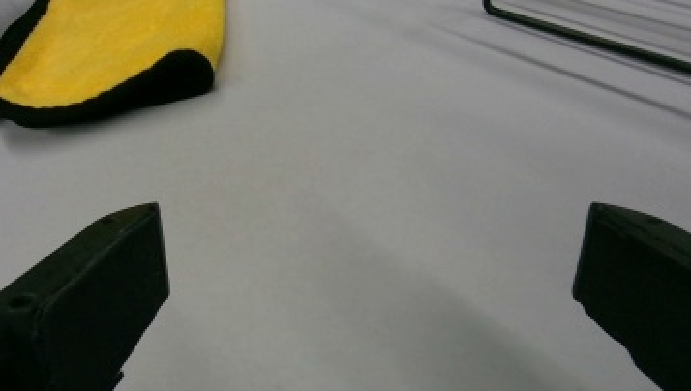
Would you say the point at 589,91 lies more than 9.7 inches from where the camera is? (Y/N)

N.

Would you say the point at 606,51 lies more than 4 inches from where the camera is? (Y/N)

Y.

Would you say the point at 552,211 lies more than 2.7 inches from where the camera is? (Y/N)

Y.

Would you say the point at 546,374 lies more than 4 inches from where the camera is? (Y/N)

Y.

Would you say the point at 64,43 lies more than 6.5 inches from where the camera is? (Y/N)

Y.

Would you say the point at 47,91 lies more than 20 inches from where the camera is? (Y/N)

N.

